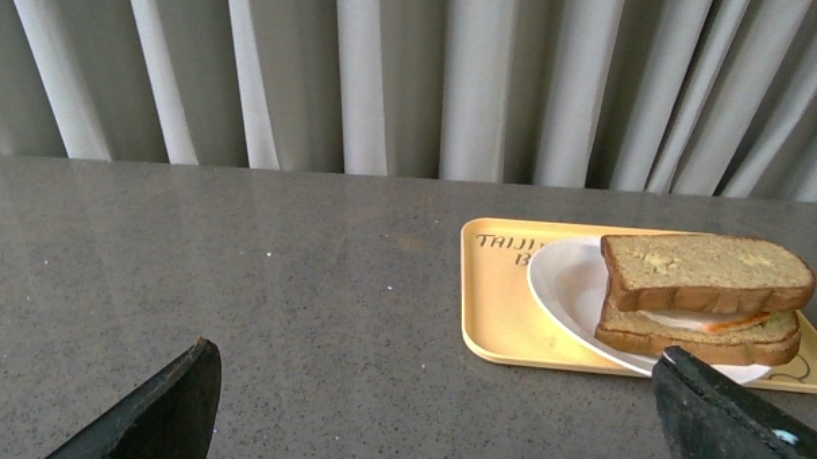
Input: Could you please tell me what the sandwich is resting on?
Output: The sandwich is resting on a white plate, which sits on a yellow tray.
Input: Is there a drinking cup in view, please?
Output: No, there isn't.
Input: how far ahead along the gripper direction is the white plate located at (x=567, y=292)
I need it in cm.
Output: 32.1
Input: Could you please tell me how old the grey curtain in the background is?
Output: I'm sorry, but I can't tell the curtain's age from a photo.
